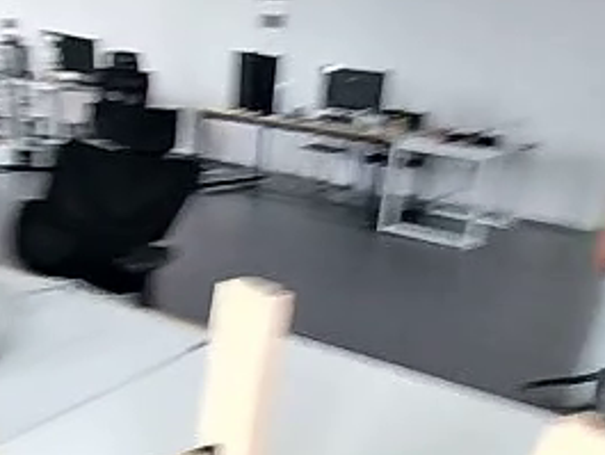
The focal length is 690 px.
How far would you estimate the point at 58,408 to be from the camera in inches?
26.39

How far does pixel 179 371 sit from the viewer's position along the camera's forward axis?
78.6 centimetres

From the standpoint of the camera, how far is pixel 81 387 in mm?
722

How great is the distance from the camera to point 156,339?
877mm

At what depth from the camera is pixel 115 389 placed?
722 millimetres

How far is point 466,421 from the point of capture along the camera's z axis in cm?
75.0

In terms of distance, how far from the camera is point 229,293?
0.36 m

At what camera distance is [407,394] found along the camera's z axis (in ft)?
2.62
